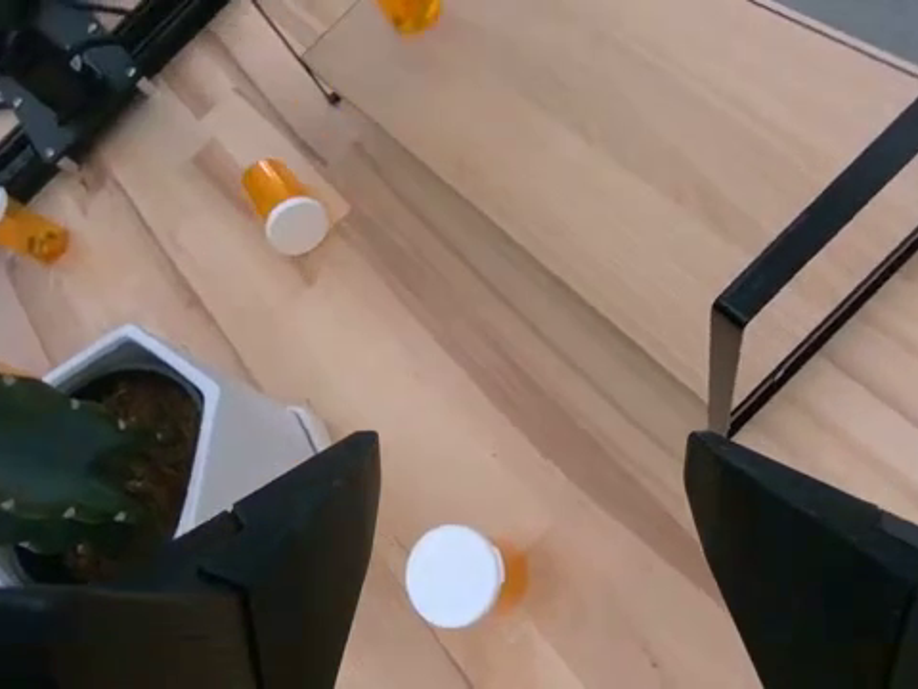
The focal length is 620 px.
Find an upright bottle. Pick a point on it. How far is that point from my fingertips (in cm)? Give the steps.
Where the fingertips would meet: at (539, 454), depth ≈ 10.9 cm
Upright bottle: at (458, 577), depth ≈ 28.3 cm
Ahead = object depth - fingertip depth = 28.3 - 10.9 = 17.4 cm
Right of the fingertips ≈ -2.0 cm
Down from the fingertips ≈ 8.6 cm
Straight-line distance = √(ahead² + right² + down²) = √(17.4² + (-2.0)² + 8.6²) = 19.5 cm
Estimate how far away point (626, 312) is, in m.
0.323
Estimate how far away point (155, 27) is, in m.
0.604
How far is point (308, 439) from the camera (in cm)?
38.5
